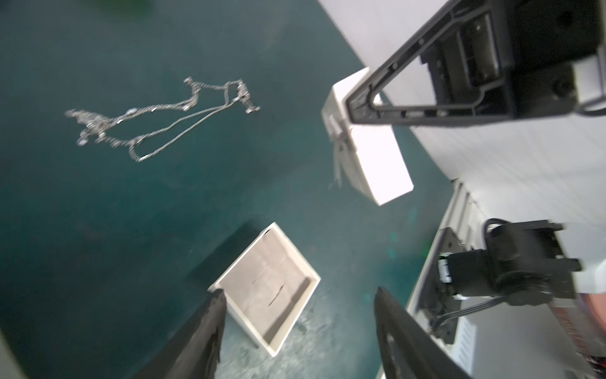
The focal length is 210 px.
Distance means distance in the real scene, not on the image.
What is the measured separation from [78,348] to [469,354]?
453 millimetres

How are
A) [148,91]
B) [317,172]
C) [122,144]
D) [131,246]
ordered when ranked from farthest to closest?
[317,172], [148,91], [122,144], [131,246]

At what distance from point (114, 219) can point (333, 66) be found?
460 mm

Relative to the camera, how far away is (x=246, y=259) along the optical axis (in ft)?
0.643

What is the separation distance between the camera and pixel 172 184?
0.206 m

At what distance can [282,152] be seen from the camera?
29.3 cm

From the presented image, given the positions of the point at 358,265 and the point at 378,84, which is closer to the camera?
the point at 378,84

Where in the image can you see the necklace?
(154, 109)

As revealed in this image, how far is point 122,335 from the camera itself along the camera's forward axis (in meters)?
0.149

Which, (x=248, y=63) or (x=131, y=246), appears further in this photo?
(x=248, y=63)

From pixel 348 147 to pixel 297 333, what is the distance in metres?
0.179

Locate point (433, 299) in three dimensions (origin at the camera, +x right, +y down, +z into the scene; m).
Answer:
(0.200, 0.164, 0.317)

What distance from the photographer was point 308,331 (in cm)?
21.5

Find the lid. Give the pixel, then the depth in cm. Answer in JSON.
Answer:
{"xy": [377, 165], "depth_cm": 13.0}

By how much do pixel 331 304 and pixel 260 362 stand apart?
3.56 inches

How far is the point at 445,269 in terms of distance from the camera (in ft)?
1.137

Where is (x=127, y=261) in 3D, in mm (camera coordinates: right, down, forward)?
(-135, 58, 166)

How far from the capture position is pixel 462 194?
54.8cm

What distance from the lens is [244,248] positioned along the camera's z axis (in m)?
0.216
